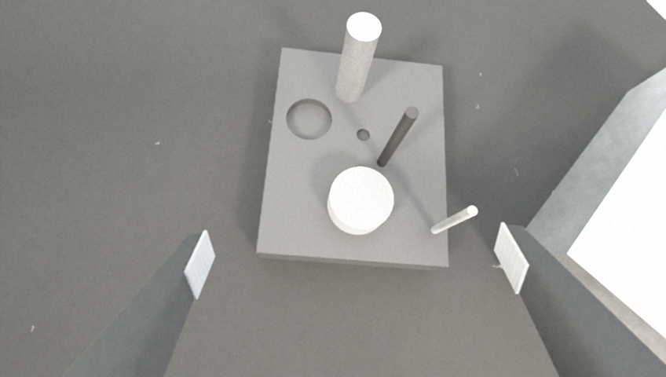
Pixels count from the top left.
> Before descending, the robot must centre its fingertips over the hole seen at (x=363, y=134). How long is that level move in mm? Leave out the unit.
83
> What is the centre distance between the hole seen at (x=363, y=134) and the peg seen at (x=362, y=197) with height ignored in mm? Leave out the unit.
44
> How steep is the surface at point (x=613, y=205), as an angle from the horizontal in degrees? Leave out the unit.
0
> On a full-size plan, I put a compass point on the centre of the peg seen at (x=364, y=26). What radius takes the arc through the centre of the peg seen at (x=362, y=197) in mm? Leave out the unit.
73
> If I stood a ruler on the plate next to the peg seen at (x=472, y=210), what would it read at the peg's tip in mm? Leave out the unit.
46
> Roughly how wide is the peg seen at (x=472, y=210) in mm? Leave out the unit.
4
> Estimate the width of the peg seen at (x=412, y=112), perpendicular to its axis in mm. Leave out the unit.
6
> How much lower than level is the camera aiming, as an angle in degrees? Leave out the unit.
72
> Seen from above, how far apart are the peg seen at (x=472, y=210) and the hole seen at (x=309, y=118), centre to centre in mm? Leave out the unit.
97
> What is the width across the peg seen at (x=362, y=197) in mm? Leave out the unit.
33
